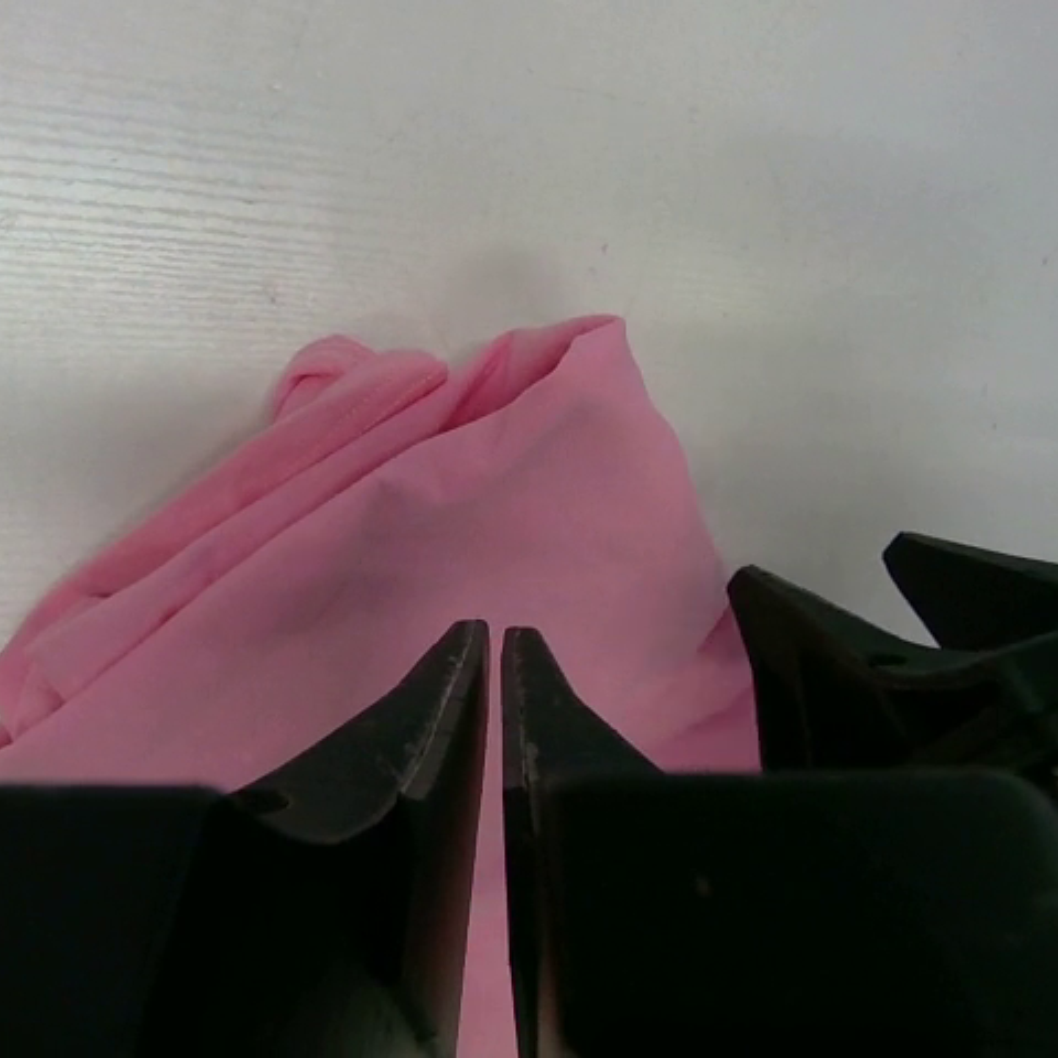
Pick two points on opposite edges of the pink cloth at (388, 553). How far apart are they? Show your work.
True size ≈ 19.4 cm
Edges: (83, 565), (711, 541)
Apparent size = sqrt((711 - 83)^2 + (565 - 541)^2) = 628 px
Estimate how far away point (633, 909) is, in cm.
3.7
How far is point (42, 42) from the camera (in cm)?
21.1
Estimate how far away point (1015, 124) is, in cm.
33.2
